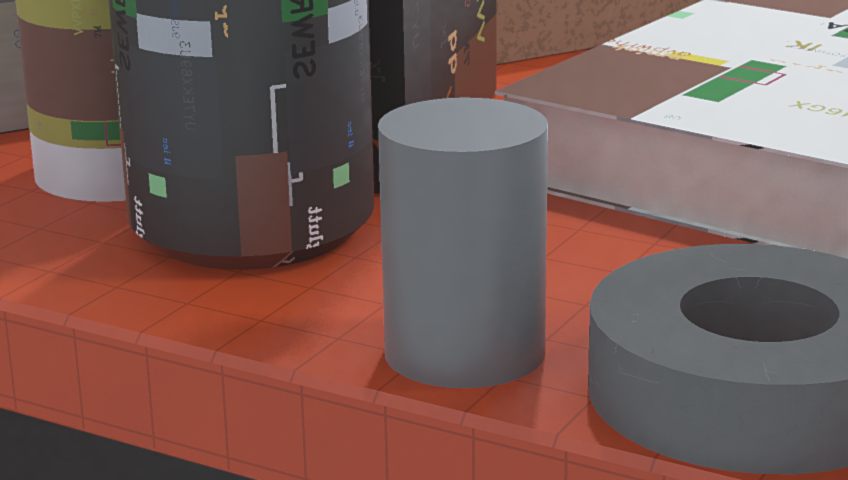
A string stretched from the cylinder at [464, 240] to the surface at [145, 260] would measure 4.4 in.
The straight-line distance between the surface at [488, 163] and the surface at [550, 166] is 4.9 in.
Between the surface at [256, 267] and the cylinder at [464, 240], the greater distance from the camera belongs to the surface at [256, 267].
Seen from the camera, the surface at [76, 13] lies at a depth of 18.0 in.
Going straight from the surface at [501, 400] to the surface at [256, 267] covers 3.6 in.
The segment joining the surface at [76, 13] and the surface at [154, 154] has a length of 2.3 in.
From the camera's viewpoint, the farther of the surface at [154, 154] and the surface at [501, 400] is the surface at [154, 154].
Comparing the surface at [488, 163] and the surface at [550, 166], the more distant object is the surface at [550, 166].
